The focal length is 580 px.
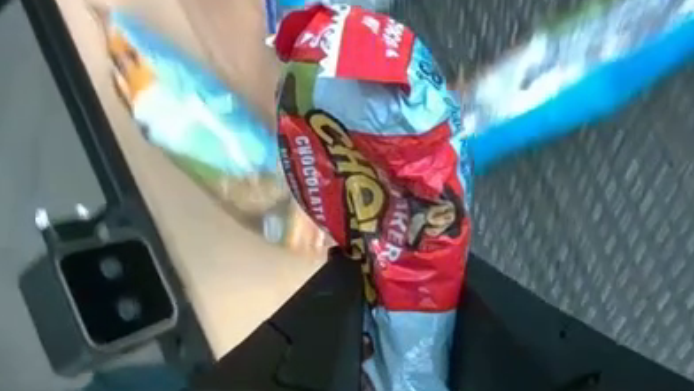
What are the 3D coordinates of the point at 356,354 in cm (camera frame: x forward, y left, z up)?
(8.4, -0.1, -2.3)

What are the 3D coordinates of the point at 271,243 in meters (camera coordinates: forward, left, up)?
(0.235, 0.030, -0.019)

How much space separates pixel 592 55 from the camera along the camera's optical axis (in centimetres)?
16.0

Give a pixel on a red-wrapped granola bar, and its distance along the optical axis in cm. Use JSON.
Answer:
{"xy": [370, 200], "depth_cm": 9.0}

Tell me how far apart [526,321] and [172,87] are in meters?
0.181

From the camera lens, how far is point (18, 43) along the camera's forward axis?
151.5 centimetres

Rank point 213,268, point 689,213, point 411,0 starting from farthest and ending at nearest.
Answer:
1. point 213,268
2. point 411,0
3. point 689,213

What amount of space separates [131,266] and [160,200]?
0.113ft

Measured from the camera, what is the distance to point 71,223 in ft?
0.780

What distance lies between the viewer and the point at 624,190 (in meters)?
0.176

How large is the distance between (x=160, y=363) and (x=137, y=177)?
8.4 centimetres

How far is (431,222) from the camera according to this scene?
0.288ft

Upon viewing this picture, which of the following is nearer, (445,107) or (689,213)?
(445,107)

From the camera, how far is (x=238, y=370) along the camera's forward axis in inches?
2.49

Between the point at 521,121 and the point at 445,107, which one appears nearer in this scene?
the point at 445,107

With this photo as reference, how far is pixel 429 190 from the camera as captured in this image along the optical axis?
8.7cm

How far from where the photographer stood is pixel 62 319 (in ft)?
0.695

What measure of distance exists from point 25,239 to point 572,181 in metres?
1.667
